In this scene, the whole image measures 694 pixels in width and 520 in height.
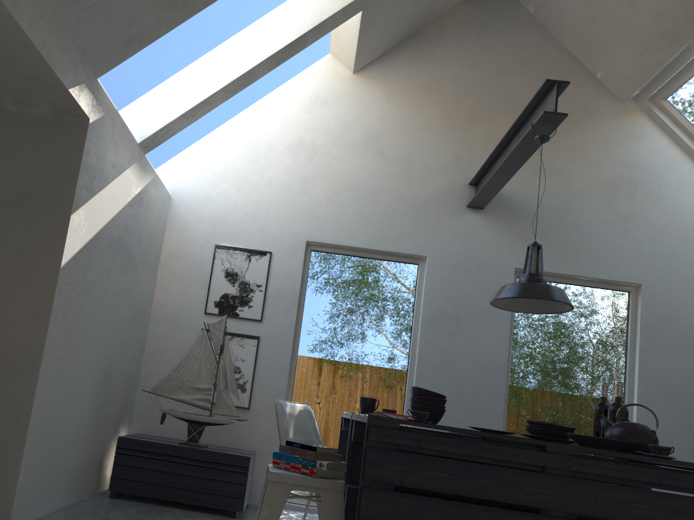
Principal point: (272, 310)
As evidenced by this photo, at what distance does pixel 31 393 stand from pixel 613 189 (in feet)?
15.1

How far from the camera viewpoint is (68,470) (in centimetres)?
350

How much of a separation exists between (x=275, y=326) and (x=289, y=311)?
0.17 metres

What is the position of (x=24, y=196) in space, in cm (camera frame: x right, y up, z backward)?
(-130, 60, -311)

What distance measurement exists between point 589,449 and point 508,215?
2.94 m

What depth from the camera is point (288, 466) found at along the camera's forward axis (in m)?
2.67

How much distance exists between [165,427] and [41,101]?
2588 millimetres

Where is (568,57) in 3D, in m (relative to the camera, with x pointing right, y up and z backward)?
(2.51, 2.14, -5.00)

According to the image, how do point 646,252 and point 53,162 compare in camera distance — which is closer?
point 53,162

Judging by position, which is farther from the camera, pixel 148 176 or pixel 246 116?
pixel 246 116

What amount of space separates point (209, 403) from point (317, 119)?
2559 mm

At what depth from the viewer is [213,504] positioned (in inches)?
155

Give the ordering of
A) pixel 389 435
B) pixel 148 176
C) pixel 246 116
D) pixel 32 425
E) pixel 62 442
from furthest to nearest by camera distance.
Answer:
pixel 246 116 → pixel 148 176 → pixel 62 442 → pixel 32 425 → pixel 389 435

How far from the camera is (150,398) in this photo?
470 cm

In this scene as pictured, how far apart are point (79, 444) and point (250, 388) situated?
4.82 ft

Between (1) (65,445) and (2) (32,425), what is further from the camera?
(1) (65,445)

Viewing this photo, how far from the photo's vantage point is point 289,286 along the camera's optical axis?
15.7ft

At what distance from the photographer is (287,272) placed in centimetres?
481

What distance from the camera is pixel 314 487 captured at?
2.54m

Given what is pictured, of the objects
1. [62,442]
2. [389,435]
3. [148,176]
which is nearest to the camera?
[389,435]

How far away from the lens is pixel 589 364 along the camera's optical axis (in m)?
4.66

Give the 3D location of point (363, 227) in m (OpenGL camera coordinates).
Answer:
(0.74, 0.68, -4.85)

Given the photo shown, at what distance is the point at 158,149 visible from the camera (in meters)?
13.3
